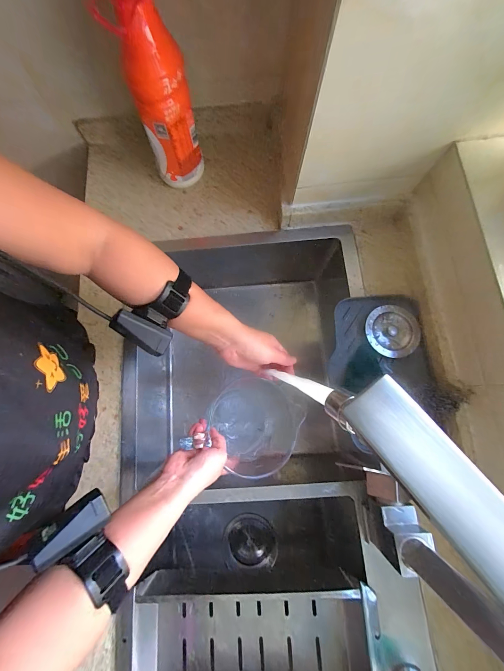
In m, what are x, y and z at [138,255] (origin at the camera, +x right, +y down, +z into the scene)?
(-0.124, -0.087, 0.297)

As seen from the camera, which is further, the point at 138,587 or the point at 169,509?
the point at 138,587

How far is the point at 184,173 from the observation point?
0.506 meters

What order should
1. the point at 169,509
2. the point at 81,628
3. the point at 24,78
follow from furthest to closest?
the point at 24,78 → the point at 169,509 → the point at 81,628

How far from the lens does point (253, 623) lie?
0.455m

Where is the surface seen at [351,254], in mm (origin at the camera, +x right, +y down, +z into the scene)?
(176, -149, 530)

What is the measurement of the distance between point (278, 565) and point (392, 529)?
329mm

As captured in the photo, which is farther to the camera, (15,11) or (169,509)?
(15,11)

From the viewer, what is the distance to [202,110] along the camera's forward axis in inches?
21.10

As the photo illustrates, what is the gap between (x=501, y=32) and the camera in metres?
0.282

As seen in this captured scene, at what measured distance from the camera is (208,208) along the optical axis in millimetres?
541

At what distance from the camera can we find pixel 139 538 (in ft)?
0.974

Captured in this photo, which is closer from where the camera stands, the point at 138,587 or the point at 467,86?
the point at 467,86

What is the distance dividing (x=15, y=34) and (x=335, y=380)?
778mm

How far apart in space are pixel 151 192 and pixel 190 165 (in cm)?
10.5

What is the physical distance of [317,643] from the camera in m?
0.460

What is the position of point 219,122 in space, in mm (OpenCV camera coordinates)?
(-68, -425, 552)

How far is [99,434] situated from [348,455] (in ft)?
1.555

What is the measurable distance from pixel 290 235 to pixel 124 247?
0.321 m

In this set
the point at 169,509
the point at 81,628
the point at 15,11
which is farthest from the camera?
the point at 15,11

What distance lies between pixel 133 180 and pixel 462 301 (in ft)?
2.029

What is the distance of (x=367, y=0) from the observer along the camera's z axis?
0.238 metres

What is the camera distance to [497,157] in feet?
1.279
